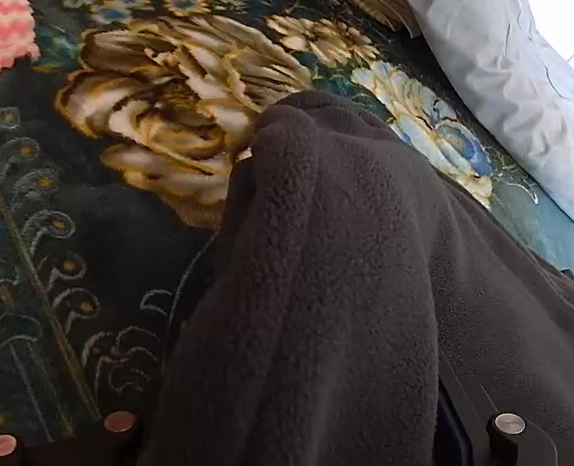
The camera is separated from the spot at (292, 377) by 7.4 centimeters.
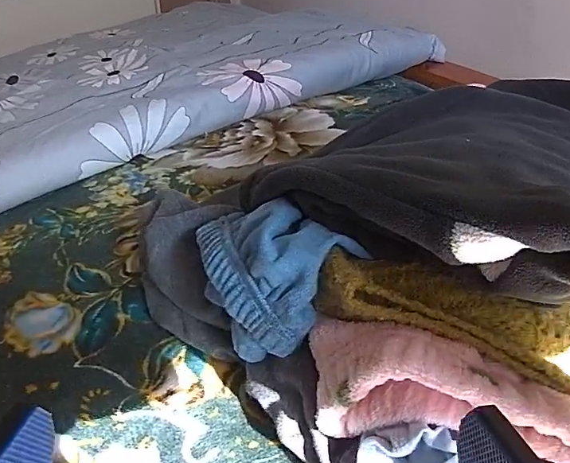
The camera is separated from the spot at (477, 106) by 37.0 centimeters.
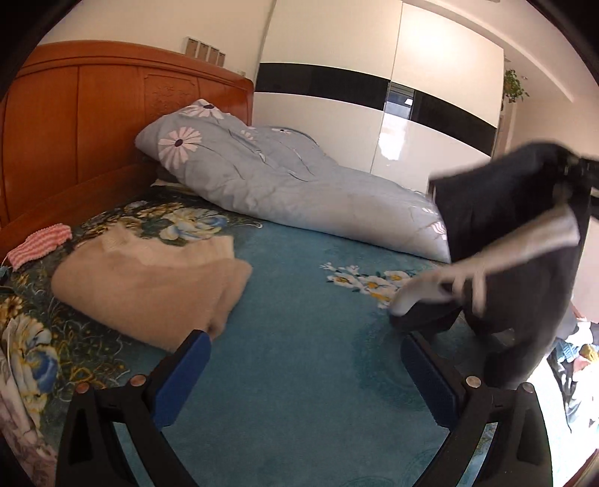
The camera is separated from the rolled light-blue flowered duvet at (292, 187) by 70.3 centimeters.
